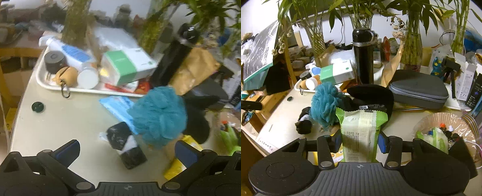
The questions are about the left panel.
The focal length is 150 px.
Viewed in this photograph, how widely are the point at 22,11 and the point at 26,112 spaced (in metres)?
0.816

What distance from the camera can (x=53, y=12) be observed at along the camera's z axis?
1.966ft

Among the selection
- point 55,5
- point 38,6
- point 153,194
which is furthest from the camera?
point 38,6

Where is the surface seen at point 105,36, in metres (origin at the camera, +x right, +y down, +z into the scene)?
(-0.051, -0.204, 0.465)

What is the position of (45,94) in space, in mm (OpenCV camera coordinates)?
(-191, -11, 345)

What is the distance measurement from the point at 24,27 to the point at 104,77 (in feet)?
2.151

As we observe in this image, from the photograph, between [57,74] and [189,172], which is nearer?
[189,172]

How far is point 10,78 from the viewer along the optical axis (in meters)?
0.662

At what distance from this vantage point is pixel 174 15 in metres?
0.902

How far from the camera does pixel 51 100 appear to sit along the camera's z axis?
34.0 cm

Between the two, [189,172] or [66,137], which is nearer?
[189,172]

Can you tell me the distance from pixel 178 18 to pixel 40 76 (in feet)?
3.258

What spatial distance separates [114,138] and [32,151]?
17.1 centimetres

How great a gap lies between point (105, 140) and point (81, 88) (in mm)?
143

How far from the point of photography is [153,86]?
0.472 meters

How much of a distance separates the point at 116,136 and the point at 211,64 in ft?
1.224

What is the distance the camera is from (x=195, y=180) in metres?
0.060

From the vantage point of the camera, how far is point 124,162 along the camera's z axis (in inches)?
10.61

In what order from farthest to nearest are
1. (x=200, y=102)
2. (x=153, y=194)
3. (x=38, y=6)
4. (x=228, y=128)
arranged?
(x=38, y=6) → (x=228, y=128) → (x=200, y=102) → (x=153, y=194)

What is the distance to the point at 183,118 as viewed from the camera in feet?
0.944

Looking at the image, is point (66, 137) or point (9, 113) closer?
point (66, 137)

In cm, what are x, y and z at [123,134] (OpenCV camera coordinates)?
(0.6, 7.3, 29.2)

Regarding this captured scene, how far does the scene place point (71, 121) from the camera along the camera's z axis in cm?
32.0
